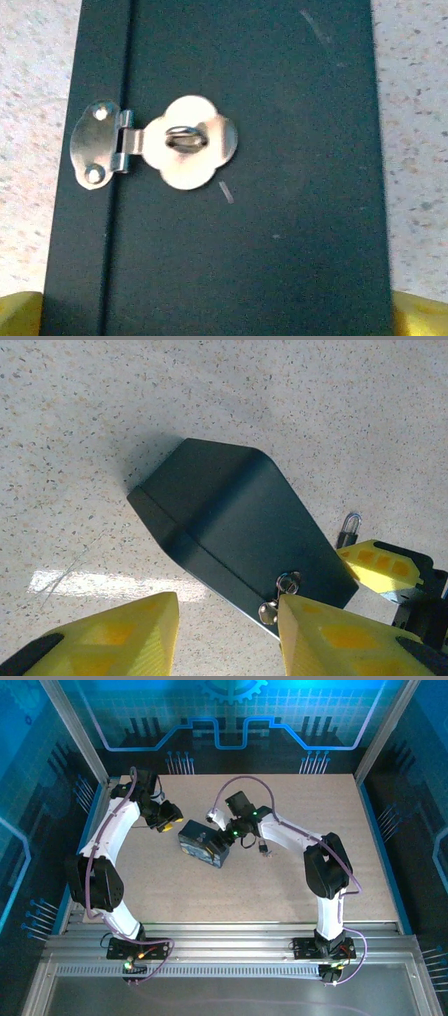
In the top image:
<question>how far till the fingertips are even with the silver hasp near (x=179, y=143)</question>
<answer>0.6 inches</answer>
<question>Say the move that gets the fingers lined up with the box near (x=228, y=252).</question>
<answer>0.2 inches right, then 0.7 inches up</answer>
<question>In the picture from the camera on the wrist, what's the up/down difference between the silver hasp near (x=179, y=143) and the gripper's direction line?
a) 1.5 inches down
b) 1.5 inches up</question>
<answer>b</answer>
